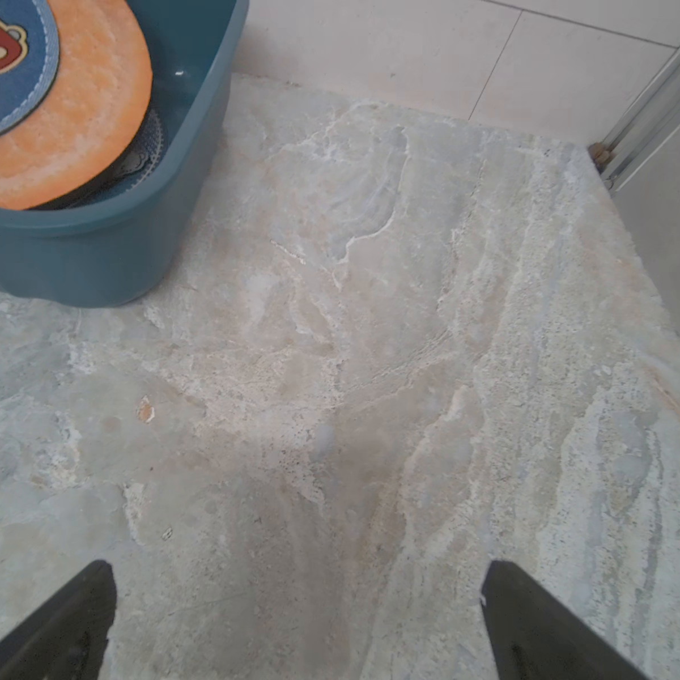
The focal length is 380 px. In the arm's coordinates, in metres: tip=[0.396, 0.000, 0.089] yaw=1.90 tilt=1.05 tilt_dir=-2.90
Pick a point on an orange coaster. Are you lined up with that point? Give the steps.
Orange coaster: at (25, 168)
Where the gripper would land if it went straight down: (274, 591)
Offset right in the picture ≈ -0.147 m
Offset up in the picture ≈ 0.181 m
Picture right, in the arm's axes = (cos(yaw), sin(yaw)) = (cos(1.90), sin(1.90)) = (-0.323, 0.946)
Picture up, in the arm's axes = (-sin(yaw), cos(yaw)) = (-0.946, -0.323)
Move = offset right · picture right + offset up · picture up = -0.147 · (-0.323, 0.946) + 0.181 · (-0.946, -0.323) = (-0.124, -0.198) m
Goal = tip + move = (0.396, 0.000) + (-0.124, -0.198) = (0.272, -0.198) m
Length of the move = √((-0.124)² + (-0.198)²) = 0.234 m
Lined up (within 0.02 m)? 0.234 ≥ 0.02, so no
